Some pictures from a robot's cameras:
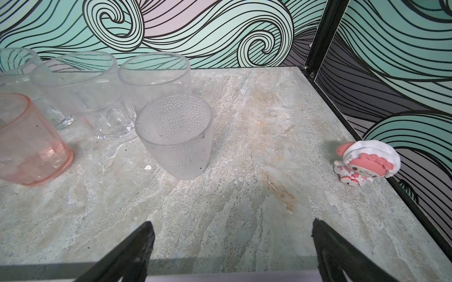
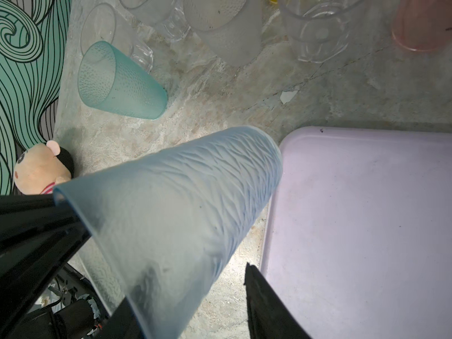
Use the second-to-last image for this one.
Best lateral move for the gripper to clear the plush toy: left.
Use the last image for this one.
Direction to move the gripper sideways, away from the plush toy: right.
